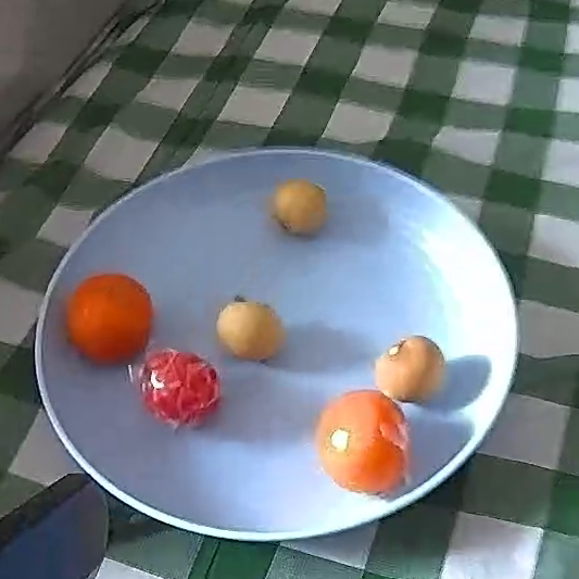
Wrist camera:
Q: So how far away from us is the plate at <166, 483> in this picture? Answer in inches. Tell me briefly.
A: From where the picture was taken, the plate at <166, 483> is about 11.3 inches away.
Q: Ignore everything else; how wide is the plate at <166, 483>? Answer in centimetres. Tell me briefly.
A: Edge to edge, the plate at <166, 483> spans 19.0 centimetres.
